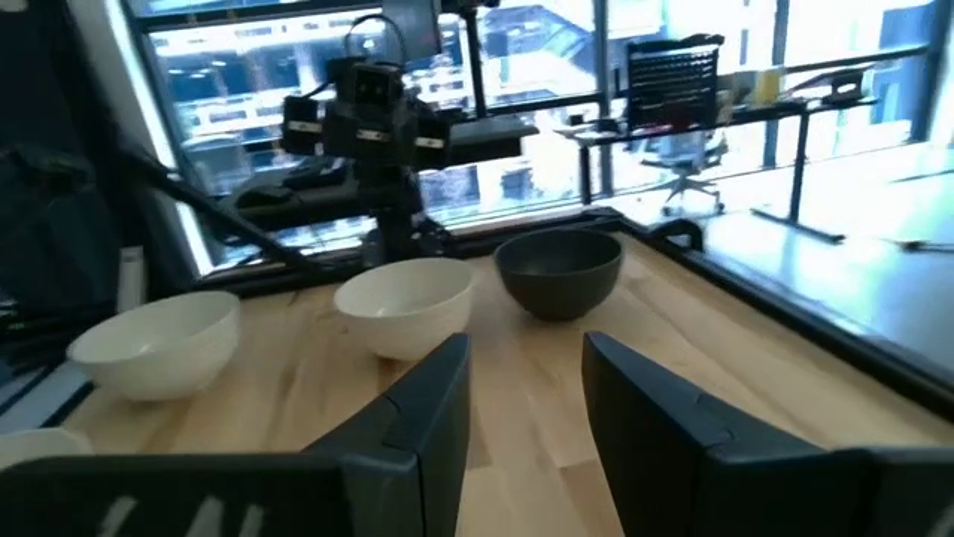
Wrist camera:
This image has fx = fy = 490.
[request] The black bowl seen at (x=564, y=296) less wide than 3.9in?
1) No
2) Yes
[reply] 1
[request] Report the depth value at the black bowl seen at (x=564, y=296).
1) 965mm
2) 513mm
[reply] 2
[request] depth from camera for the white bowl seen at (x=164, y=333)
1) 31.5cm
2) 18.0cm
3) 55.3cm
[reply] 3
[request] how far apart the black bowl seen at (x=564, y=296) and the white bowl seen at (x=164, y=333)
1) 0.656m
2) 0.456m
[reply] 2
